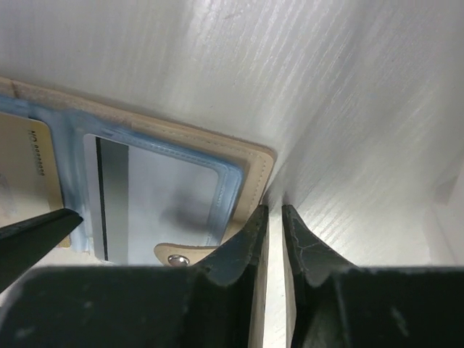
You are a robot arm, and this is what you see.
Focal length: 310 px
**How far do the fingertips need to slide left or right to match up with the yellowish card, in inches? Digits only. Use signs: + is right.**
-4.5

